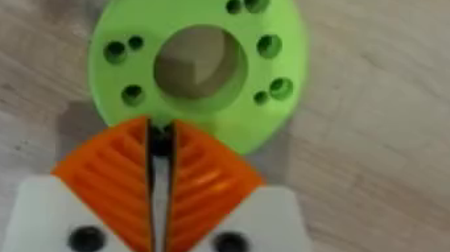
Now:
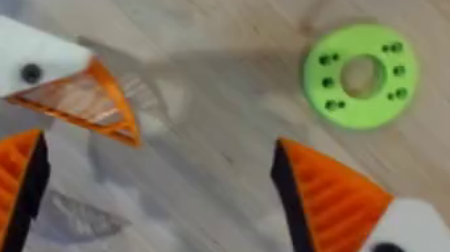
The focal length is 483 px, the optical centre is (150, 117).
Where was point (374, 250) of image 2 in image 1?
on the gripper
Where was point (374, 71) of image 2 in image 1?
[218, 53]
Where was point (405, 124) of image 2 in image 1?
[301, 121]
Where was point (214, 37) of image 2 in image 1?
out of view
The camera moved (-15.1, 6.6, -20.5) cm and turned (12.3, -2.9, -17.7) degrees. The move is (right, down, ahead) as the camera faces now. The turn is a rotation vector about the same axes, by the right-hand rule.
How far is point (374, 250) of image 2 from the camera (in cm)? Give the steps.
Match in image 1: it moves with the camera, so can't triangulate
Estimated depth ≈ 11.6 cm
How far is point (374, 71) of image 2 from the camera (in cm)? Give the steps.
Match in image 1: (218, 53)
Lens distortion: small
With the camera's turn undone = (218, 53) rotated by (-12.3, 2.9, 17.7) degrees = (243, 183)
Parallax in x = 243 − 374 = -131 px
Pixels from centre = 243 − 150 = 93 px
Depth = (focal length × move right − pixels from centre × move ahead) ÷ parallax = (483 × (-15.1) − 93 × (-20.5)) ÷ (-131) = (-7293.3 − (-1906.5)) ÷ (-131) = -5386.8 ÷ (-131) = 41.1 cm
